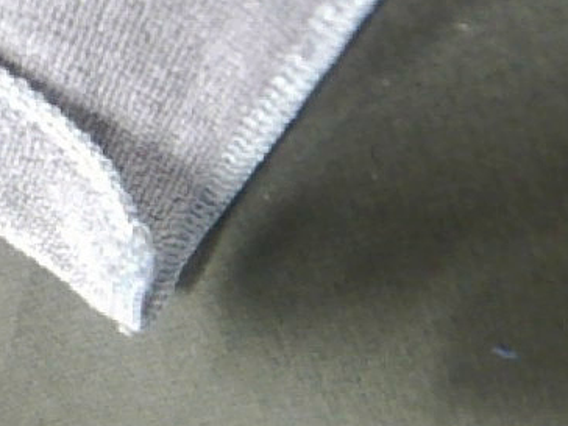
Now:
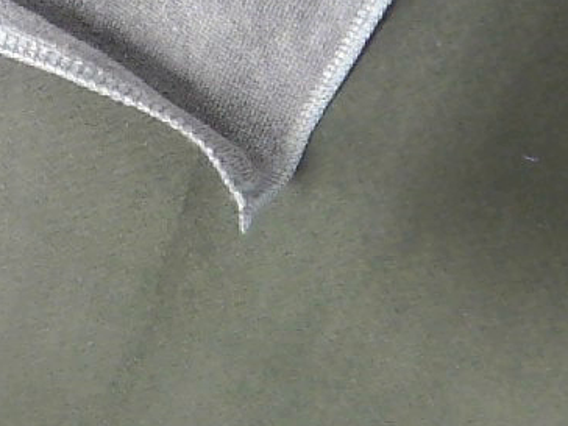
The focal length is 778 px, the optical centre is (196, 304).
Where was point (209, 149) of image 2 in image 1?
[48, 261]
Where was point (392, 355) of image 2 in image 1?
out of view
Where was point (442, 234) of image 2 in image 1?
[370, 407]
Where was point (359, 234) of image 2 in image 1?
[257, 389]
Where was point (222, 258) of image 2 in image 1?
[77, 387]
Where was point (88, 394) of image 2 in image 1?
out of view
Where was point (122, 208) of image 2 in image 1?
out of view
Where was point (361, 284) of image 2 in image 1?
out of view
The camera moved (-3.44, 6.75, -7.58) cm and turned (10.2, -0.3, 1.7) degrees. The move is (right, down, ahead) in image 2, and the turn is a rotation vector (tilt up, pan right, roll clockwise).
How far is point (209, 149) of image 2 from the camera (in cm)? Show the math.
In image 1: (48, 261)
Lens distortion: small
With the camera's turn undone = (48, 261) rotated by (-10.2, 0.3, -1.7) degrees = (52, 404)
Shift in y = 404 - 149 = 255 px
Pixels from centre = 404 - 304 = 100 px
Depth = (focal length * move down - pixels from centre * move ahead) / shift = (778 * 6.75 - 100 * (-7.58)) / 255 = (5251.5 - (-758)) / 255 = 6009.5 / 255 = 23.6 cm
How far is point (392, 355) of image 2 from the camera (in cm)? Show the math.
In image 1: out of view, so can't triangulate
Estimated depth: about 24.7 cm
